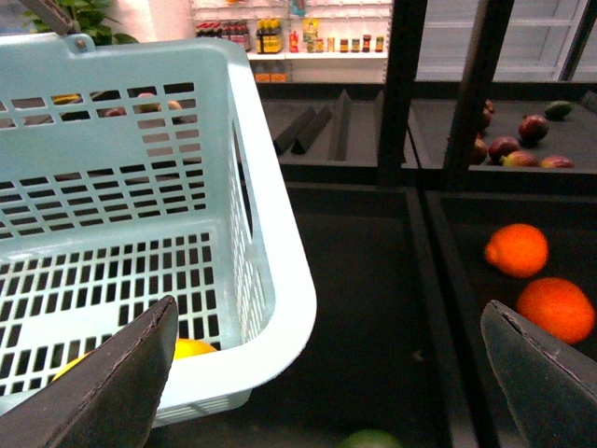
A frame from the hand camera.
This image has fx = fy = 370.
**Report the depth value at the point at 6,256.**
Approximately 38.3 centimeters.

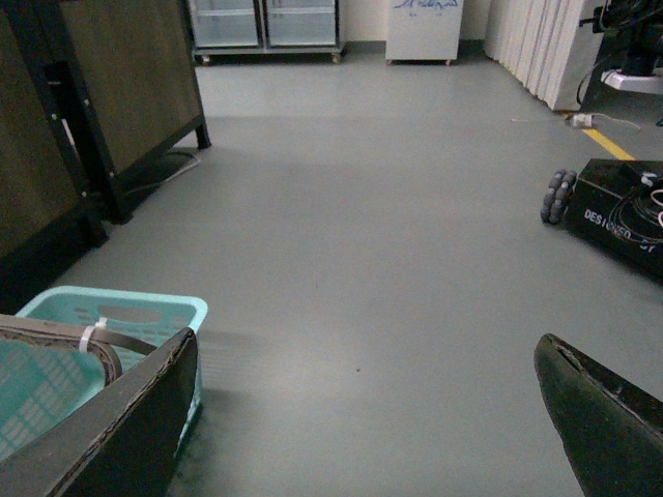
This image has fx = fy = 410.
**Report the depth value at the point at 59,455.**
Approximately 6.1 centimeters.

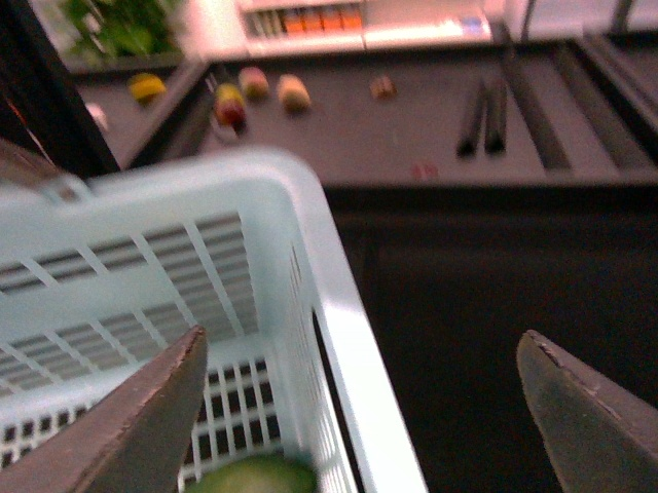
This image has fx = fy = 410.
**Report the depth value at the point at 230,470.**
Approximately 28.0 centimeters.

